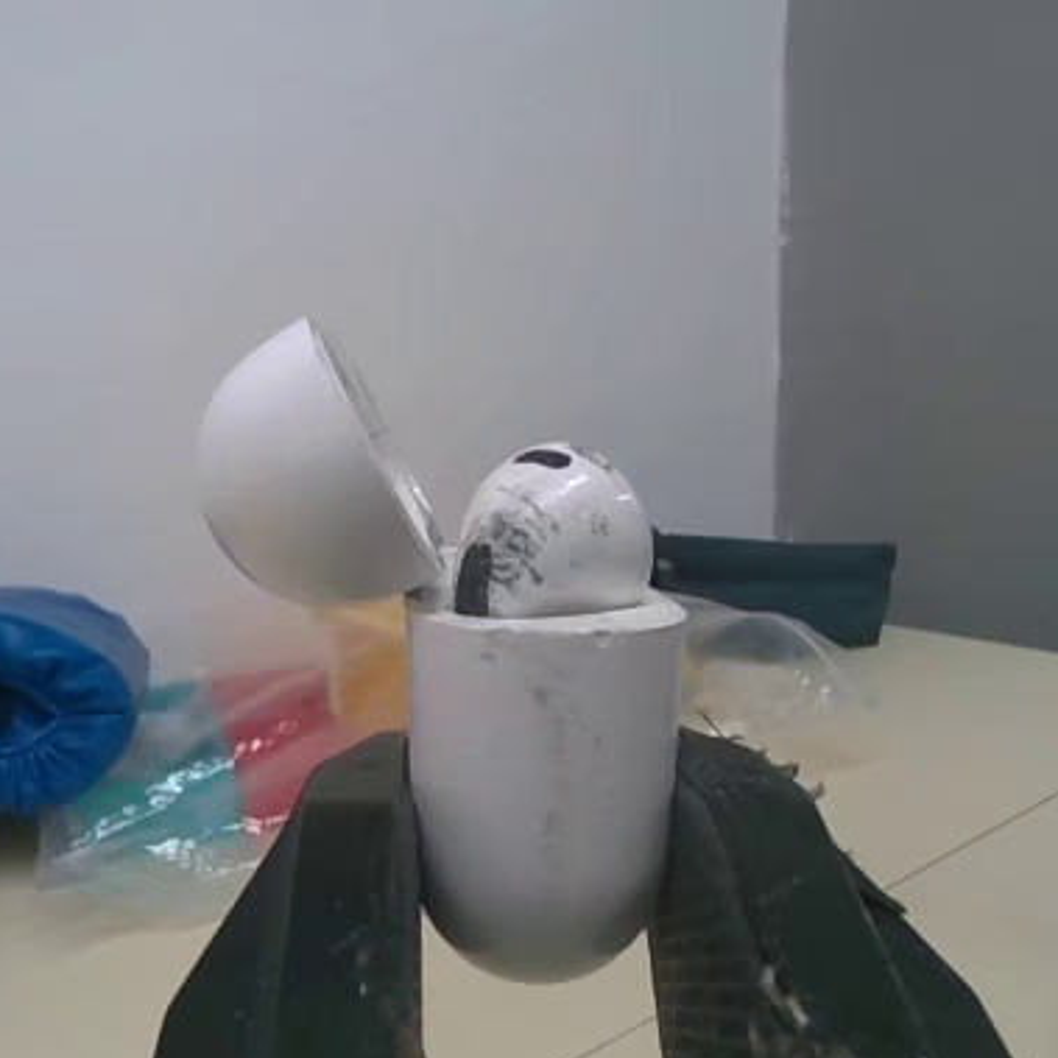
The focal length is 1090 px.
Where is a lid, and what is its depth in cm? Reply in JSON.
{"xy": [314, 503], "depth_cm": 7.6}
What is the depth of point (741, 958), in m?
0.07
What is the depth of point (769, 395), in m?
0.94
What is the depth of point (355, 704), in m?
0.56
